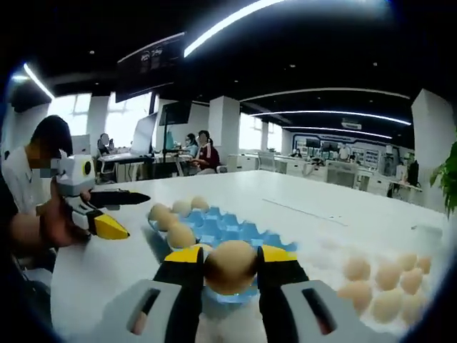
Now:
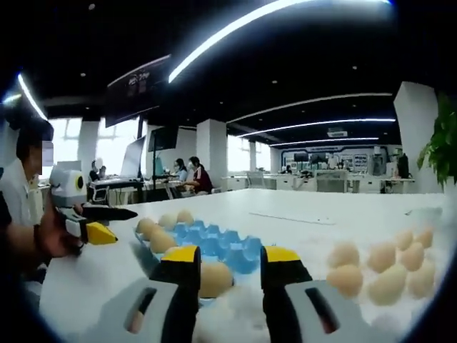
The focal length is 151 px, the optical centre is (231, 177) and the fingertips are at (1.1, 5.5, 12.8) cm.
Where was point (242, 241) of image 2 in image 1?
[261, 236]
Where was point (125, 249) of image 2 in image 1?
[136, 234]
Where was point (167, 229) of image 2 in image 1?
[181, 216]
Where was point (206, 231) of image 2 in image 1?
[222, 219]
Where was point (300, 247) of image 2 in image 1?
[310, 244]
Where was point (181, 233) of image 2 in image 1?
[197, 220]
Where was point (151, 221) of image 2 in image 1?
[164, 207]
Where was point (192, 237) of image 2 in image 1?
[209, 226]
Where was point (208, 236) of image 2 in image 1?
[224, 229]
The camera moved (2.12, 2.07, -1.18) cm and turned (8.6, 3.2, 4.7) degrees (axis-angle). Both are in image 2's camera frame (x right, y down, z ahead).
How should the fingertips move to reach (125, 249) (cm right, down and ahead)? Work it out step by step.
Match in image 1: (136, 234)
Lens distortion: too large to triangulate
Depth ≈ 21.5 cm
Right of the camera ≈ -20.6 cm
Down from the camera ≈ 14.0 cm
Offset = (right, down, depth) - fingertips = (-20.6, 14.0, 21.5) - (1.1, 5.5, 12.8) = (-21.7, 8.5, 8.7) cm
Would closing now pinch that exact spot? no
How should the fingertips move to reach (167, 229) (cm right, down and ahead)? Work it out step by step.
Match in image 1: (181, 216)
Lens distortion: too large to triangulate
Depth ≈ 26.8 cm
Right of the camera ≈ -12.6 cm
Down from the camera ≈ 10.4 cm
Offset = (right, down, depth) - fingertips = (-12.6, 10.4, 26.8) - (1.1, 5.5, 12.8) = (-13.7, 4.9, 14.0) cm
Would closing now pinch that exact spot? no
